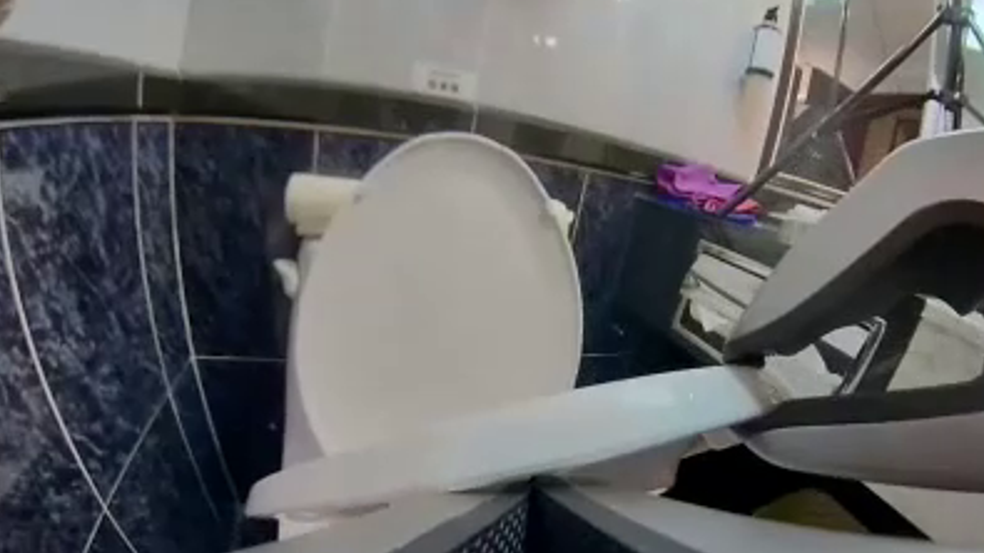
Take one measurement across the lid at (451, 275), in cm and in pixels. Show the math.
Physical size ≈ 33.1 cm
Edge pixels: (294, 321), (566, 242)
Apparent size = √((566 - 294)² + (321 - 242)²) = 283 px
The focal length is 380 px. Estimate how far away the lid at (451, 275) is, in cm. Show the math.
Distance = focal length · physical size / apparent size = 380 · 33.1 / 283 = 44.4 cm
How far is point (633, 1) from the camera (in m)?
0.569
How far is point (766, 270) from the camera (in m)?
0.475
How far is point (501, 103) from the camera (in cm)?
57.2
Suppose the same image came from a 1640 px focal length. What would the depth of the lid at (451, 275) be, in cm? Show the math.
Distance = focal length · physical size / apparent size = 1640 · 33.1 / 283 = 191.8 cm
